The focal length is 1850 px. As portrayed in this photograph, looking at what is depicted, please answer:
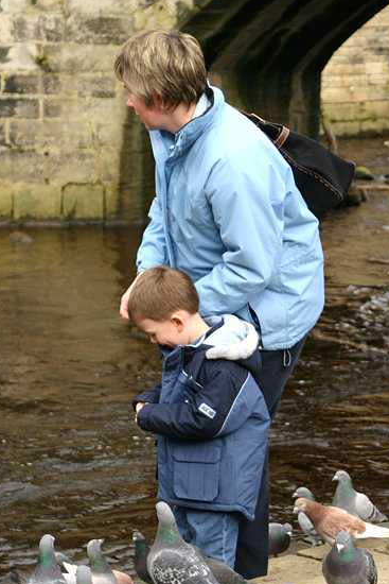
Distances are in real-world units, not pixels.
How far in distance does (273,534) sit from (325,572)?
1919 mm

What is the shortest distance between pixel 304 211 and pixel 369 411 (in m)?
5.18

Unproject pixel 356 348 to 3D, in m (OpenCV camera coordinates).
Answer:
(1.14, 0.40, 13.00)

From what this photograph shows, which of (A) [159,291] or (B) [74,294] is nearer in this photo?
(A) [159,291]

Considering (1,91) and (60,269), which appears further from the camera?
(1,91)

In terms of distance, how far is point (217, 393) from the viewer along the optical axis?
526 centimetres

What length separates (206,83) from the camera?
5.47 meters

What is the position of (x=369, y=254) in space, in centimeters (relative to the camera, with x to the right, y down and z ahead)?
(178, -38, 1890)

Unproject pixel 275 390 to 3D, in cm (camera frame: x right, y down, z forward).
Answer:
(25, 31, 580)

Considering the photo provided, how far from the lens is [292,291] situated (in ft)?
18.3

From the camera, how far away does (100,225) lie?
21009 mm

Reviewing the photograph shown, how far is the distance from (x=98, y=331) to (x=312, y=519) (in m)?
6.15

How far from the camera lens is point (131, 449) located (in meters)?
9.58

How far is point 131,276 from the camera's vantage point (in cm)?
1664

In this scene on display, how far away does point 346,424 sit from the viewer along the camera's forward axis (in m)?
10.3

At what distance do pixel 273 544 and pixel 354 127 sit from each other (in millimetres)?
37620

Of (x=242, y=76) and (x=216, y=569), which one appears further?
(x=242, y=76)

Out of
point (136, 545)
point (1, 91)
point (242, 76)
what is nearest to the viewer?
point (136, 545)

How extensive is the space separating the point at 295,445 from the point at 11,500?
1906 mm

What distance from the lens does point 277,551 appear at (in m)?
7.55

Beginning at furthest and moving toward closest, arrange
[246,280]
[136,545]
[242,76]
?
[242,76]
[136,545]
[246,280]

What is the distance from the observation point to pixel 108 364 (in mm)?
12237

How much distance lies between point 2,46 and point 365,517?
13126mm
